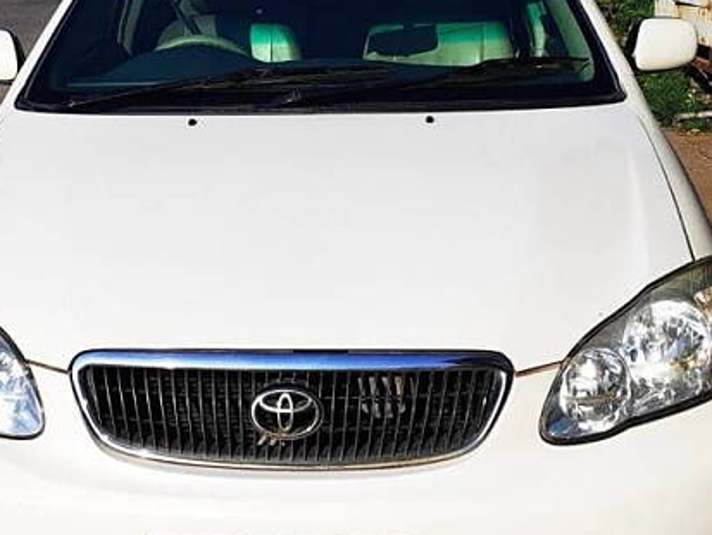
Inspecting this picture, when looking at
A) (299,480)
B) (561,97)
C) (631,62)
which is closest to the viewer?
(299,480)

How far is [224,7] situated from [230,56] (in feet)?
1.05

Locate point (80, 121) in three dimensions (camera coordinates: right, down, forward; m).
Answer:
(-0.71, -0.37, 3.15)

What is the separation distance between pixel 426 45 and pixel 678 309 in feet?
4.75

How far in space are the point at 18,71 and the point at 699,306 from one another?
7.08ft

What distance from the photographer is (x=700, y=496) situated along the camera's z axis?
2328 mm

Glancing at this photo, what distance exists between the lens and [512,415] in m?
2.31

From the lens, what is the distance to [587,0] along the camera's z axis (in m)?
3.62

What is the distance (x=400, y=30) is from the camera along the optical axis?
12.0 ft

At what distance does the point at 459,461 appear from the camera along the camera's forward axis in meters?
2.28

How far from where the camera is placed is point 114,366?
2306mm

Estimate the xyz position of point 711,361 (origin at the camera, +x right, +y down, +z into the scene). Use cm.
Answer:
(70, 19, 248)

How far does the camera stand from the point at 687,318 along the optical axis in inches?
97.7

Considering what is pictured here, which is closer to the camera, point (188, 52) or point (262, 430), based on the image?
point (262, 430)

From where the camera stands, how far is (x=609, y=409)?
2368 mm

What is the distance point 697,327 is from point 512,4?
161cm

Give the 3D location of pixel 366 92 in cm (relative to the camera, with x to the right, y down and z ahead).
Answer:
(3, -46, 325)

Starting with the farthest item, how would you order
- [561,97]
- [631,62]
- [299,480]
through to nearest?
1. [631,62]
2. [561,97]
3. [299,480]

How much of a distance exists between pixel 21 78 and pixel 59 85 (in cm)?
13

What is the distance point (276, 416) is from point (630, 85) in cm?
154

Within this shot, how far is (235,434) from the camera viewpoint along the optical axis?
7.54ft

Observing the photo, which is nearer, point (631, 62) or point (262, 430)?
point (262, 430)
